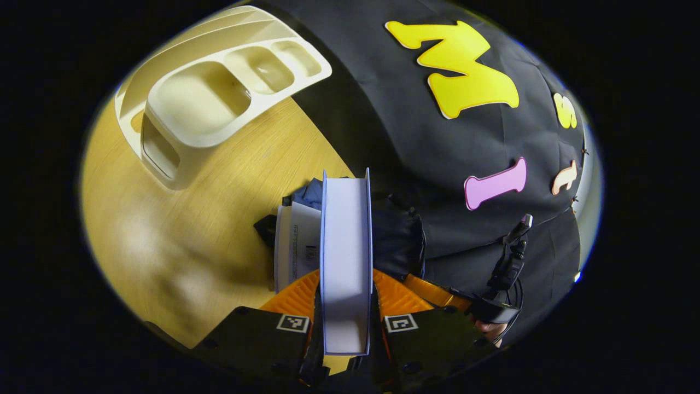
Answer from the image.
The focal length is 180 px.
Operator: Of the book at (345,257) and the point at (470,214), is the latter farther from the camera? Yes or no?
Robot: Yes
Operator: How far does the camera sit from the point at (220,200)?
Robot: 20.1 cm
Operator: Checking: how far is the point at (491,178) from my camera right now?
Robot: 41.2 cm
